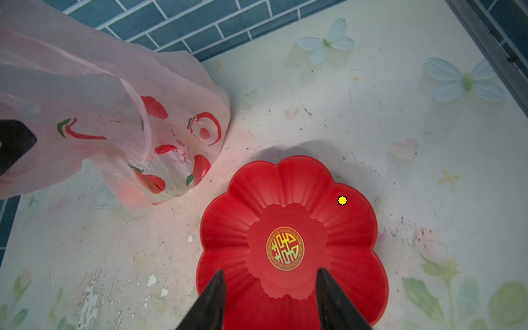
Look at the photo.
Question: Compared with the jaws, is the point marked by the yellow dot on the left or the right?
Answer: Right.

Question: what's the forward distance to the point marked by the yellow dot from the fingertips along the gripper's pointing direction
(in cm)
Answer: 14.9 centimetres.

